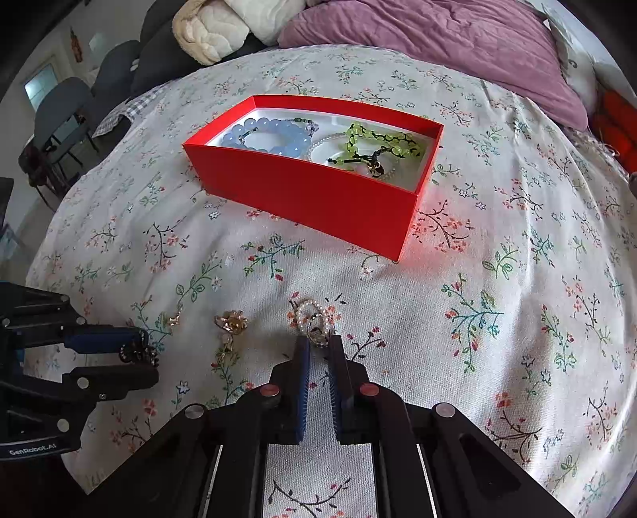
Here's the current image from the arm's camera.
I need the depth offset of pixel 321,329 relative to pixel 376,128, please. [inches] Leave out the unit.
-1.0
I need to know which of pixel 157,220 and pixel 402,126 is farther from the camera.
pixel 157,220
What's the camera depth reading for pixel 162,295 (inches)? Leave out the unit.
5.9
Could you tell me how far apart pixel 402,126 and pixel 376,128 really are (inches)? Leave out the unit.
0.8
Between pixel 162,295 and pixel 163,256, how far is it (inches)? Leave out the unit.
1.3
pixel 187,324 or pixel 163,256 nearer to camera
pixel 187,324
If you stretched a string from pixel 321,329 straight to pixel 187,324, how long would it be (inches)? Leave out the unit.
3.4
